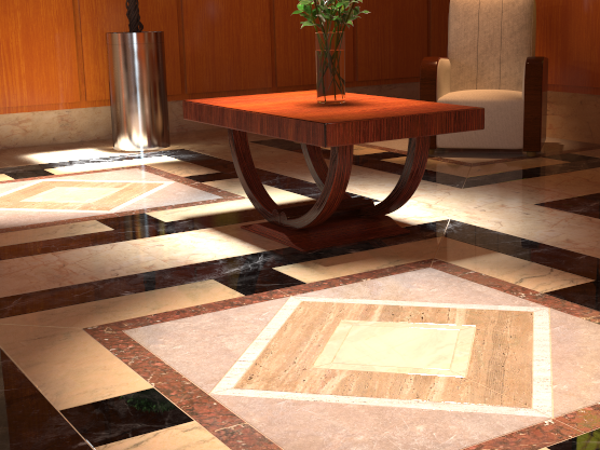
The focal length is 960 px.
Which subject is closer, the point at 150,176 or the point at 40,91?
the point at 150,176

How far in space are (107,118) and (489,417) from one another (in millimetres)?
5416

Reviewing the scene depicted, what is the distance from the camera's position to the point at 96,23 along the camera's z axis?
691 cm

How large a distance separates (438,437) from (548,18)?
489cm

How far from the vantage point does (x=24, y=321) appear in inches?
117

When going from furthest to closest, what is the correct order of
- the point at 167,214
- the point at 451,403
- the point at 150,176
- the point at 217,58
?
the point at 217,58 > the point at 150,176 > the point at 167,214 > the point at 451,403

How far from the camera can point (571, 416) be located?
7.13 ft

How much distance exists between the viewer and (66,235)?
4076 millimetres

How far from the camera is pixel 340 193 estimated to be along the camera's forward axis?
11.8 ft

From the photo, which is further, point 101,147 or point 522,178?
point 101,147

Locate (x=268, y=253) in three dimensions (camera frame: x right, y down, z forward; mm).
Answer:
(-122, 108, 3693)

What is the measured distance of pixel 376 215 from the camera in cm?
395

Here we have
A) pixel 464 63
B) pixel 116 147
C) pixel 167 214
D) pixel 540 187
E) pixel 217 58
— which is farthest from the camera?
pixel 217 58

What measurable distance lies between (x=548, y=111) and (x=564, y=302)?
3830 mm

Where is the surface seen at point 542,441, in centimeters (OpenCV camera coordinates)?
(52, 47, 205)

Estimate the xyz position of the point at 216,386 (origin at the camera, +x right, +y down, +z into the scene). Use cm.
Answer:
(-21, 41, 240)

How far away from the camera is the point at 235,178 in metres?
5.33

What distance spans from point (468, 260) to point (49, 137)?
14.0 ft

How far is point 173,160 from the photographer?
6.04 meters

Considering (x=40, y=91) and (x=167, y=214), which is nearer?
(x=167, y=214)

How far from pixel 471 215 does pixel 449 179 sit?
90 centimetres

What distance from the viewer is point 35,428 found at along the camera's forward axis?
2194 millimetres

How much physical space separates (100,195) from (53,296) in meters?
1.78
